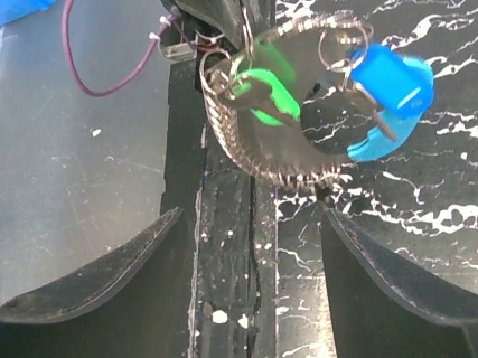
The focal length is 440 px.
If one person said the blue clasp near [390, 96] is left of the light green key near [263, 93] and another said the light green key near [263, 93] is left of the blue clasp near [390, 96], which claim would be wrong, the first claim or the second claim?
The first claim.
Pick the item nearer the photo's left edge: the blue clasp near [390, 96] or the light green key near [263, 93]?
The light green key.
